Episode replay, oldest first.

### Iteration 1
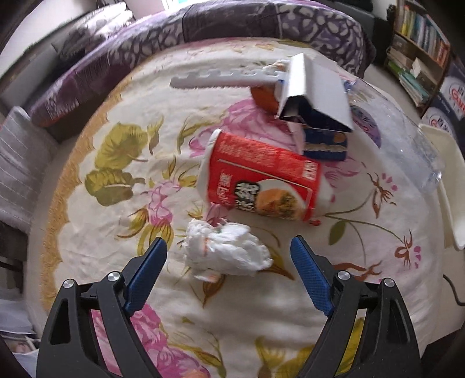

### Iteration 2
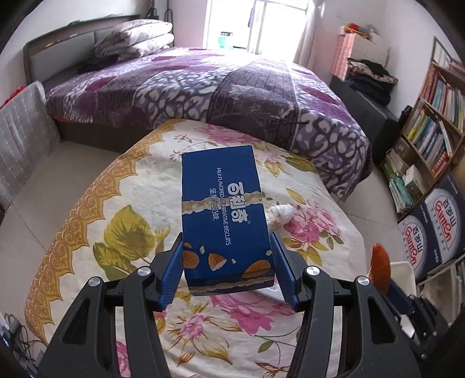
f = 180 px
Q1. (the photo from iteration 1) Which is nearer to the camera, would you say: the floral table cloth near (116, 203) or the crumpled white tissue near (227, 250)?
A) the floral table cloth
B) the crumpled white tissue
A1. B) the crumpled white tissue

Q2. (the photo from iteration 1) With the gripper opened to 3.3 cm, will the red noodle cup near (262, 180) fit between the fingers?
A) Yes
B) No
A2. B) No

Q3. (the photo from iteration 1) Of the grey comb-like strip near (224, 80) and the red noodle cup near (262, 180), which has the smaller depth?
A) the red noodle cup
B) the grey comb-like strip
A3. A) the red noodle cup

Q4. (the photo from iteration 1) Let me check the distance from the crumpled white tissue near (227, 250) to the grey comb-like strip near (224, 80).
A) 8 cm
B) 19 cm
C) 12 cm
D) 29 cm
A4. B) 19 cm

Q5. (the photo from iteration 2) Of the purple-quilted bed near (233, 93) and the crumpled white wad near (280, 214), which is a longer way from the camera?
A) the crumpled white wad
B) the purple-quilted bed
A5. B) the purple-quilted bed

